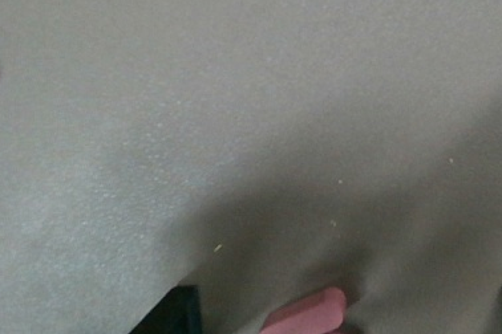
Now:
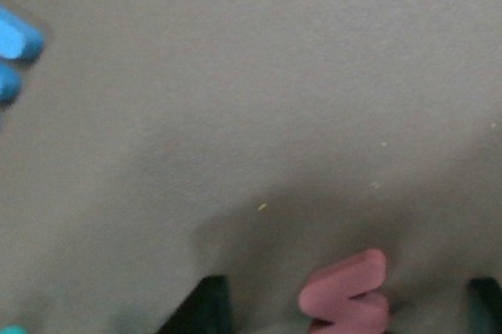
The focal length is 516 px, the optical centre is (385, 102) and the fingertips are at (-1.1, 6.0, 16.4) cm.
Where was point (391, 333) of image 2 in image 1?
out of view
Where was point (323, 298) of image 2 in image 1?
out of view
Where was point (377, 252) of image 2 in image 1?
[336, 292]
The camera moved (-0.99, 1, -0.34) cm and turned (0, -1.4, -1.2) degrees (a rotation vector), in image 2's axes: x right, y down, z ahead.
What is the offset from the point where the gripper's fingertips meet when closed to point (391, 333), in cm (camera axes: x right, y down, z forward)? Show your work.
Same point in image 1: out of view, so can't triangulate
Depth ≈ 14.9 cm
Right of the camera = (x - centre x) · depth / focal length = (391 - 385) · 14.9 / 516 = 0.2 cm
Down from the camera = (y - centre y) · depth / focal length = (333 - 102) · 14.9 / 516 = 6.7 cm
From the fingertips = (right, down, depth) - fingertips = (0.2, 6.7, 14.9) - (-1.1, 6.0, 16.4) = (1.3, 0.7, -1.5) cm
Between the fingers? yes
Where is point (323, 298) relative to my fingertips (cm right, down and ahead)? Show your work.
Same point in image 1: out of view, so can't triangulate
Depth ≈ 14.0 cm
Right of the camera = (x - centre x) · depth / focal length = (323 - 385) · 14.0 / 516 = -1.7 cm
Down from the camera = (y - centre y) · depth / focal length = (298 - 102) · 14.0 / 516 = 5.3 cm
From the fingertips = (right, down, depth) - fingertips = (-1.7, 5.3, 14.0) - (-1.1, 6.0, 16.4) = (-0.6, -0.7, -2.4) cm
Between the fingers? yes
